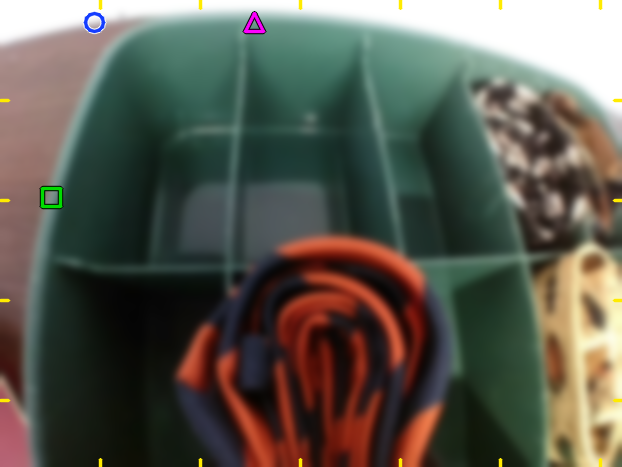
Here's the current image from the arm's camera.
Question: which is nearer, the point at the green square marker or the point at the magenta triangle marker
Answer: The point at the green square marker.

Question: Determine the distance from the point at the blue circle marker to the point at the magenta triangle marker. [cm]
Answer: Approx. 27.5 centimeters.

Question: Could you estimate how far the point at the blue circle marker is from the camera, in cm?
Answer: Approx. 24.1 centimeters.

